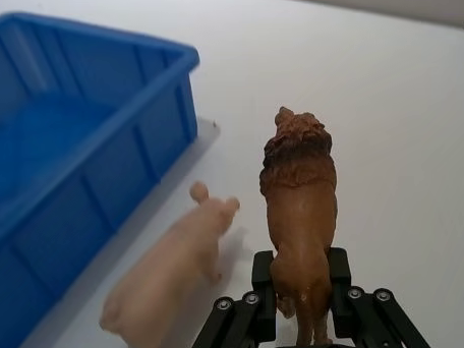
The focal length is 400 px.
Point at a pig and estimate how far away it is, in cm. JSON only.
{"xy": [169, 277], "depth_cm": 18.4}
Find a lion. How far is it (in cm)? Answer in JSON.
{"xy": [297, 191], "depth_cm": 16.1}
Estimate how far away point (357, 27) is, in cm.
45.5
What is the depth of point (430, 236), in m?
0.258
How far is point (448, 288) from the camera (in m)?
0.232
